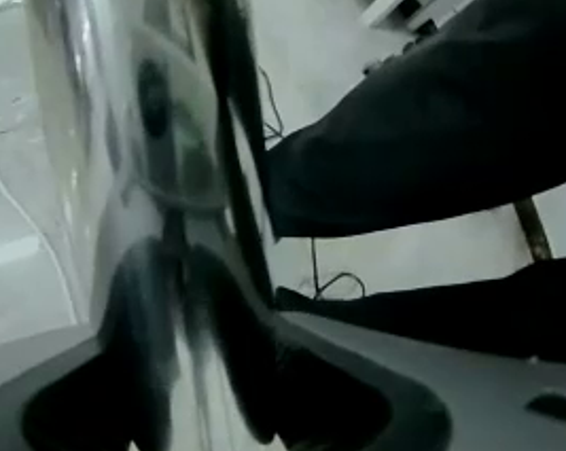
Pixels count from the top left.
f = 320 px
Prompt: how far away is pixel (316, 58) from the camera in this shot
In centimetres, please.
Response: About 80.2 cm

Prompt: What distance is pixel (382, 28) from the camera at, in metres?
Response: About 1.127 m

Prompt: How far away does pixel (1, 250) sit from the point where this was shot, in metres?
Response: About 0.306 m

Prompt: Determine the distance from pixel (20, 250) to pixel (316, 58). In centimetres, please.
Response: About 80.9 cm

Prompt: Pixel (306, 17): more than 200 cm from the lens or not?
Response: No

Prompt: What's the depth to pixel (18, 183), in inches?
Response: About 13.0 in

